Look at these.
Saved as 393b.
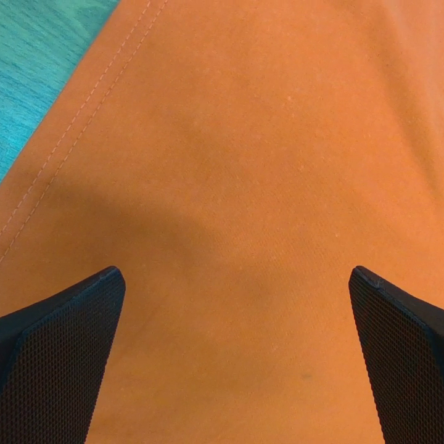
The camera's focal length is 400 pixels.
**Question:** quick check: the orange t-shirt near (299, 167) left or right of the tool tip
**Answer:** right

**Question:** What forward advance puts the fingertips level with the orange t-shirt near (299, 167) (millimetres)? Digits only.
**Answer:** 94

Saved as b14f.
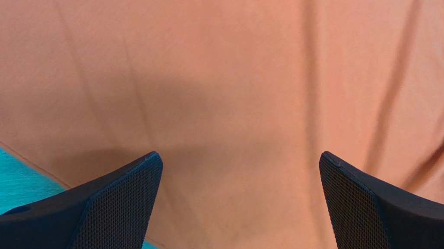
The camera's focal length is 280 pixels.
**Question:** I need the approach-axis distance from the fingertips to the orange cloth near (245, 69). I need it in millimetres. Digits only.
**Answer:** 82

